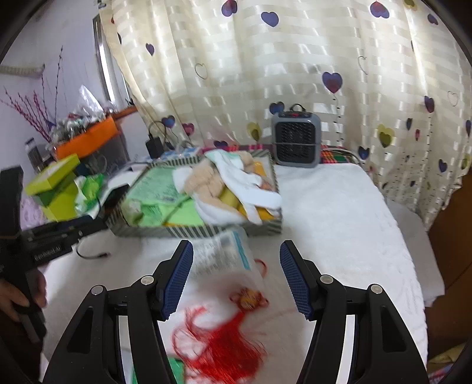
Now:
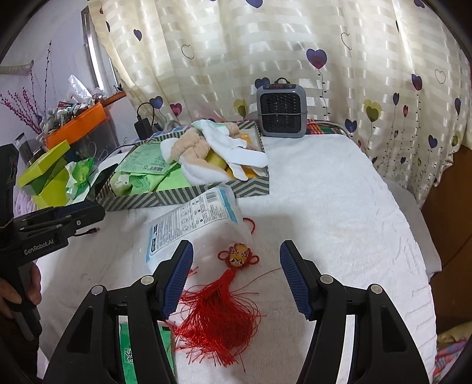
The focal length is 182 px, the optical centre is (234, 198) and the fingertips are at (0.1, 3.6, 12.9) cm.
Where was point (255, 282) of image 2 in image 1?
[264, 323]
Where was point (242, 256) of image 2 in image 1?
[252, 299]
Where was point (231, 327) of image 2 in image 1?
[239, 362]
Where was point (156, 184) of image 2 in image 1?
[168, 215]
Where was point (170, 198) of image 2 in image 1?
[183, 235]
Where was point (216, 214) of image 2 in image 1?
[230, 261]
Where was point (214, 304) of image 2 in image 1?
[224, 343]
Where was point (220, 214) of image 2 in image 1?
[234, 261]
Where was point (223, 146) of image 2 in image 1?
[237, 183]
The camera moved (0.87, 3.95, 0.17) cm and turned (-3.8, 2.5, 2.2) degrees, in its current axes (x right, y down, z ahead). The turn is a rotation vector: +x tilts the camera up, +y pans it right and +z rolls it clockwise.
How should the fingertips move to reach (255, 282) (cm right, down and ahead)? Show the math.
Match in image 1: (264, 323)
Lens distortion: too large to triangulate
Estimated depth ~ 17.6 cm
Right of the camera ~ 2.2 cm
Down from the camera ~ 8.9 cm
From the fingertips = (right, down, depth) - fingertips = (2.2, 8.9, 17.6) - (0.1, 3.6, 12.9) = (2.1, 5.3, 4.7) cm
Between the fingers? no
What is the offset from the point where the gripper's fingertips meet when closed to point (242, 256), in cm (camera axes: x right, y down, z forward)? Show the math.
Match in image 1: (252, 299)
Lens distortion: too large to triangulate
Estimated depth ~ 19.4 cm
Right of the camera ~ 0.8 cm
Down from the camera ~ 6.5 cm
From the fingertips = (right, down, depth) - fingertips = (0.8, 6.5, 19.4) - (0.1, 3.6, 12.9) = (0.7, 2.9, 6.5) cm
Between the fingers? no
